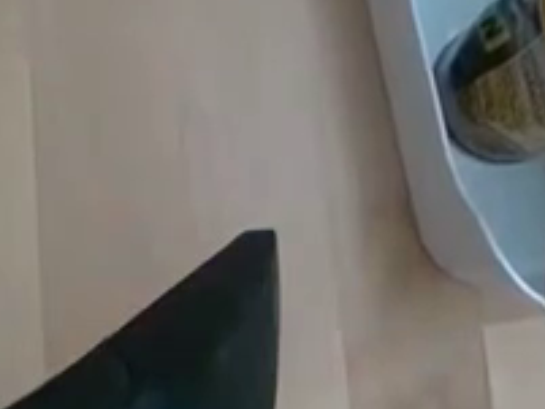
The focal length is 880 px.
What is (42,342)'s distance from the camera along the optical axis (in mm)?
279

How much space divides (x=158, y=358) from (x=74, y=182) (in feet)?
0.726

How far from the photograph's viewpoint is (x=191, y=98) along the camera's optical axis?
0.960ft

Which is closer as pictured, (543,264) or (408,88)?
(408,88)

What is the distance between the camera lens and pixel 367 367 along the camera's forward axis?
0.290 meters

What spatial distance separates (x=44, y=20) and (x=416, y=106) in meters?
0.125

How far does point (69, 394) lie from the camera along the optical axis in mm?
67

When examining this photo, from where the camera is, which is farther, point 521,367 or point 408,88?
point 521,367

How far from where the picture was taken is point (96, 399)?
6.6 cm

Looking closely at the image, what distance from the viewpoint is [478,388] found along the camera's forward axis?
0.962ft

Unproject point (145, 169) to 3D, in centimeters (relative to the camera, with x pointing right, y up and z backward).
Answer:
(-4.1, 1.2, -28.9)

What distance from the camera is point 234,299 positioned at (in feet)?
0.275

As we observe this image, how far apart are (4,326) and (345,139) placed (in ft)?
0.404

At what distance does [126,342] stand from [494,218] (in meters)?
0.237

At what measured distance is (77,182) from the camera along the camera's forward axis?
28.6 centimetres

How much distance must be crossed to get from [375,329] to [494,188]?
0.062 m

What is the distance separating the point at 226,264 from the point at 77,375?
2.7 centimetres

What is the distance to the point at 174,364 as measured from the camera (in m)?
0.072

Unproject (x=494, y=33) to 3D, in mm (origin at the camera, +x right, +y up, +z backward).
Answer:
(63, 48, -243)

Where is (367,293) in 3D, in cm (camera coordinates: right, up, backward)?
(3.2, -2.9, -29.2)
